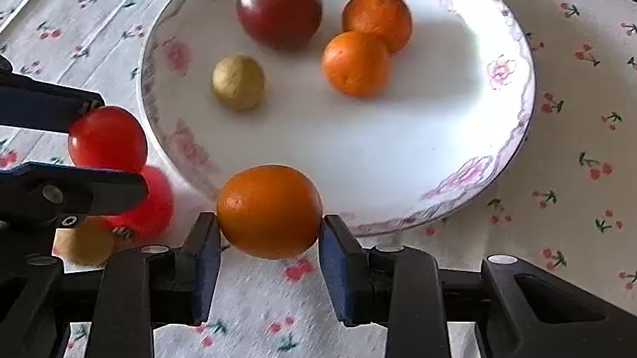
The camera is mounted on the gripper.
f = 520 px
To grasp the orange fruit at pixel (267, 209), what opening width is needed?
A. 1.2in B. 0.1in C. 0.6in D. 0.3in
A
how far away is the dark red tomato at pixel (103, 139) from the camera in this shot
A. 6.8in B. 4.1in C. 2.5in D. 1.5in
A
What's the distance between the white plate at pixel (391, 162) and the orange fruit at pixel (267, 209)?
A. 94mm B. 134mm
A
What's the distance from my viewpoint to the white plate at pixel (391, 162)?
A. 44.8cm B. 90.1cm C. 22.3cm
C
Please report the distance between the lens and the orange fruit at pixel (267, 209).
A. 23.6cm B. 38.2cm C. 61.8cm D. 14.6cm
D
